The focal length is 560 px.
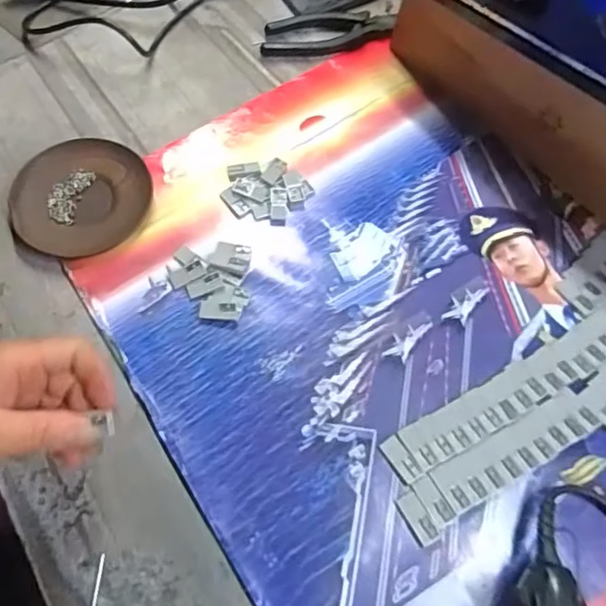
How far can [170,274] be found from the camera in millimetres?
437

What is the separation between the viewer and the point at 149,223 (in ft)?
1.48

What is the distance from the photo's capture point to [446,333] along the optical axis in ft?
1.48

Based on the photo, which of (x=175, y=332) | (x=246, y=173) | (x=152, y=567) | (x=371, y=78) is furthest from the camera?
(x=371, y=78)

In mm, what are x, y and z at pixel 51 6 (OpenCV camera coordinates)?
(-271, -320, 534)

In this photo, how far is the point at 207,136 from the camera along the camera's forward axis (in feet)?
1.61

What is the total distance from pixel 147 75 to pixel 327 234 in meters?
0.24

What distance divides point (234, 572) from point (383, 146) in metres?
0.35

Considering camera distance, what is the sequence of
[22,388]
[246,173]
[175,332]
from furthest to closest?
[246,173], [175,332], [22,388]

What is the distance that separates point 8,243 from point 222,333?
0.19 metres

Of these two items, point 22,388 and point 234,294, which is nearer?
point 22,388

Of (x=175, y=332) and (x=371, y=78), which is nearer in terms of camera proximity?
(x=175, y=332)

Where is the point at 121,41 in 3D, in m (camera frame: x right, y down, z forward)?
(-0.187, -0.269, 0.526)

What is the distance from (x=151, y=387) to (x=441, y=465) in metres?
0.20

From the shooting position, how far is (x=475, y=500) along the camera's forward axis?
0.41 metres

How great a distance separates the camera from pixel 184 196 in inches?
18.30

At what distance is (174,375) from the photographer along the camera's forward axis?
16.17 inches

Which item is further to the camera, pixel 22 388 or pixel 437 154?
pixel 437 154

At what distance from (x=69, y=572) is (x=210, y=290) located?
0.20 meters

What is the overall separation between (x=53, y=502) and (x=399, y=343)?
25.9 cm

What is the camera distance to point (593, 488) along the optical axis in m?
0.42

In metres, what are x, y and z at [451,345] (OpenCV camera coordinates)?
(0.105, 0.026, 0.447)

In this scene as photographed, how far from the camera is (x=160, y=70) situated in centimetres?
52.0
